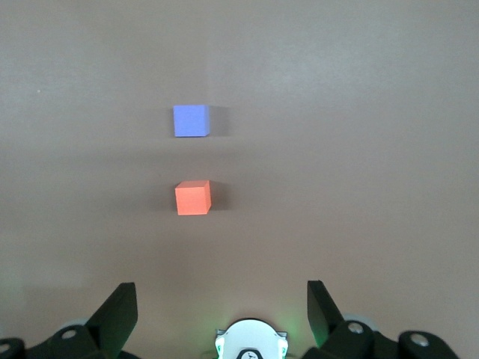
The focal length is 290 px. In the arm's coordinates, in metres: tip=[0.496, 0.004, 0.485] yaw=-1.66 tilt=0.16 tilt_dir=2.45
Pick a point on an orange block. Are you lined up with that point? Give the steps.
Orange block: at (193, 194)
Spot straight below the gripper: (253, 154)
Error right in the picture ≈ -0.123 m
Error up in the picture ≈ -0.073 m
Picture right, in the arm's axes = (cos(yaw), sin(yaw)) = (cos(-1.66), sin(-1.66)) = (-0.089, -0.996)
Picture up, in the arm's axes = (-sin(yaw), cos(yaw)) = (0.996, -0.089)
Move = error right × picture right + error up × picture up = -0.123 × (-0.089, -0.996) + (-0.073) × (0.996, -0.089) = (-0.062, 0.129) m
Goal = tip + move = (0.496, 0.004) + (-0.062, 0.129) = (0.434, 0.133) m
Distance to move = √((-0.062)² + 0.129²) = 0.143 m
Lined up (within 0.02 m)? 0.143 ≥ 0.02, so no
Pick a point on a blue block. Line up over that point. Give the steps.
Blue block: at (191, 117)
Spot straight below the gripper: (253, 154)
Error right in the picture ≈ -0.117 m
Error up in the picture ≈ 0.082 m
Picture right, in the arm's axes = (cos(yaw), sin(yaw)) = (cos(-1.66), sin(-1.66)) = (-0.089, -0.996)
Picture up, in the arm's axes = (-sin(yaw), cos(yaw)) = (0.996, -0.089)
Move = error right × picture right + error up × picture up = -0.117 × (-0.089, -0.996) + 0.082 × (0.996, -0.089) = (0.092, 0.109) m
Goal = tip + move = (0.496, 0.004) + (0.092, 0.109) = (0.588, 0.113) m
Distance to move = √(0.092² + 0.109²) = 0.143 m
Lined up before the move (within 0.02 m)? 0.143 ≥ 0.02, so no
